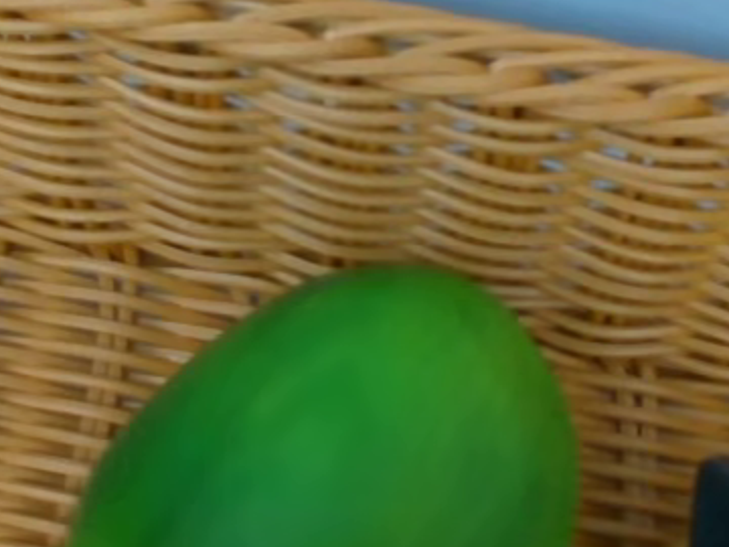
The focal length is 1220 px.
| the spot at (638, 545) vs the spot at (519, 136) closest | spot at (519, 136) |
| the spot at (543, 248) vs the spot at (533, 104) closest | spot at (533, 104) |
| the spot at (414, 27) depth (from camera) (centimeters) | 20.1 |
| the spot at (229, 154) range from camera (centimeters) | 22.6 |
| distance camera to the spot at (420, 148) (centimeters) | 22.0 |
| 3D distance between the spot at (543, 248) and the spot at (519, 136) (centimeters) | 3.3 |
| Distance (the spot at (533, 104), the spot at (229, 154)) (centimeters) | 5.7 |
